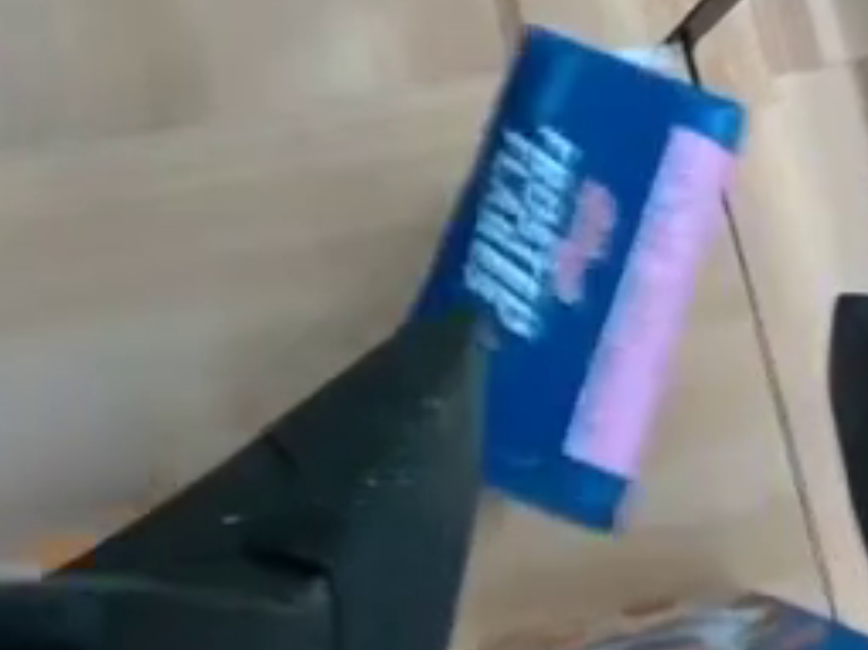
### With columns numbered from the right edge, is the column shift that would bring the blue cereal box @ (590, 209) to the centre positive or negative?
Positive.

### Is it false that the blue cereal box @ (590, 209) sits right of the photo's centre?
No.

